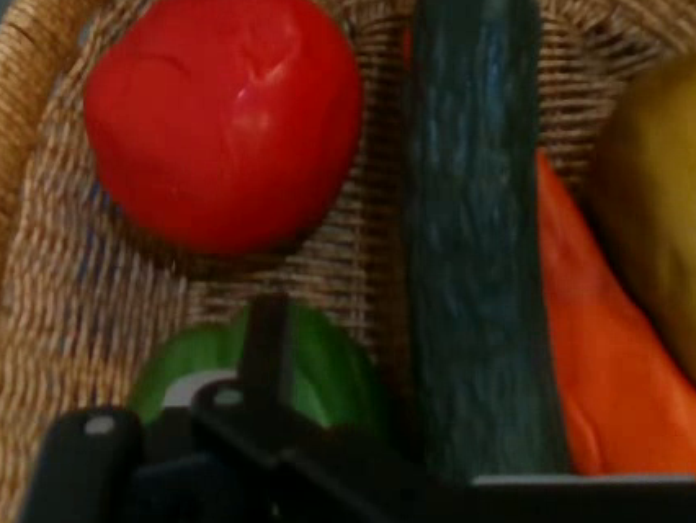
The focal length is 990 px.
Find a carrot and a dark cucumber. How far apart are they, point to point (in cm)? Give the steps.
Carrot: pixel (636, 414), depth ≈ 23.5 cm
Dark cucumber: pixel (490, 411), depth ≈ 22.6 cm
Offset in the image plane ≈ 3.6 cm
Depth offset = 23.5 - 22.6 = 0.9 cm
Distance = sqrt(offset in the image plane^2 + depth offset^2) = sqrt(3.6^2 + 0.9^2) = 3.7 cm
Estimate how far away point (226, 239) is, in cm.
26.5
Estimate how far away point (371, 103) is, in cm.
32.0
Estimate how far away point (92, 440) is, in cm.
11.7
